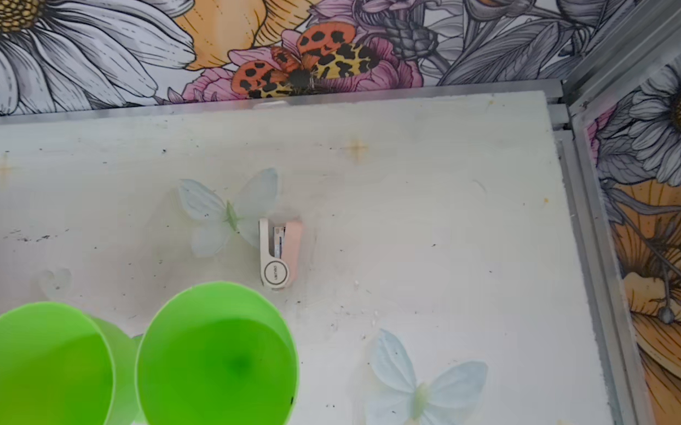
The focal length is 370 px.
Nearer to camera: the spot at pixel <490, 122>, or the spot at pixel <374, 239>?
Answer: spot at pixel <374, 239>
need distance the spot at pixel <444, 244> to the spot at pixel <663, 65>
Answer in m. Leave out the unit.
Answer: 0.25
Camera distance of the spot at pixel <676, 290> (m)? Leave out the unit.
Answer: 0.41
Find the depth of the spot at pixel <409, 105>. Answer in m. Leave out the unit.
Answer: 0.44
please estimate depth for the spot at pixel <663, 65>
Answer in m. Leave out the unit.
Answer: 0.44
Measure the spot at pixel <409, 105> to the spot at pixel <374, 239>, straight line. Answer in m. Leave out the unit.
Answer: 0.15
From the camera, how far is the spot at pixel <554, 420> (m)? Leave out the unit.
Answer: 0.35
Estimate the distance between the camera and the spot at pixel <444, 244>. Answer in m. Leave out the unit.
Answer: 0.39
